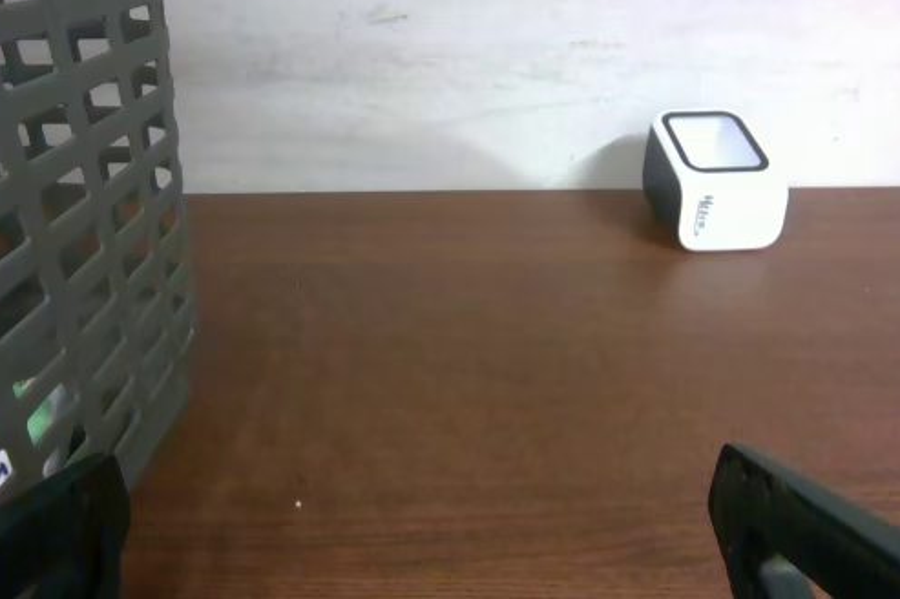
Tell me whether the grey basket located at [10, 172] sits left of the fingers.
Yes
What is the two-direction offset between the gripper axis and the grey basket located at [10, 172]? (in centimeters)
Left 12.2 centimeters, up 2.2 centimeters
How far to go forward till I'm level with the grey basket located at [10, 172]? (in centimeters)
9.8 centimeters
